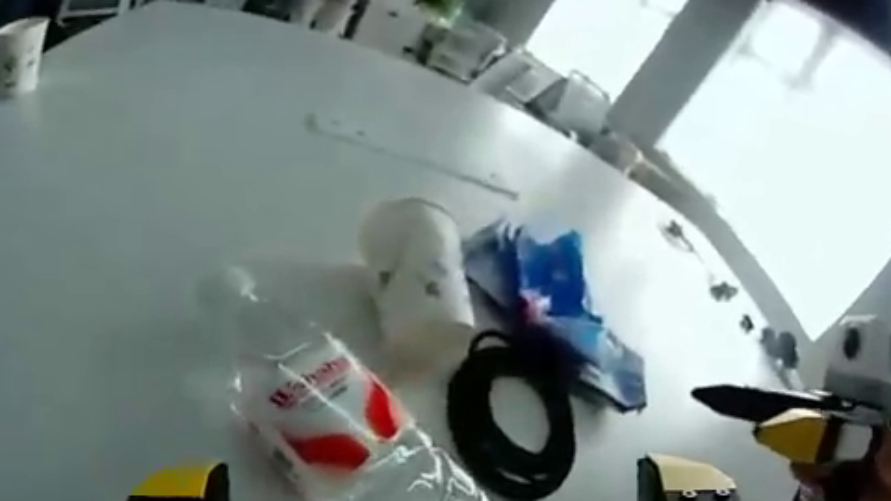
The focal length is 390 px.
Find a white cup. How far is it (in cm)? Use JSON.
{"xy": [411, 245], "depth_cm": 22.7}
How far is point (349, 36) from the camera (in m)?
2.441
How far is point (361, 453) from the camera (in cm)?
13.5
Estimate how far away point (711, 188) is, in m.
1.901
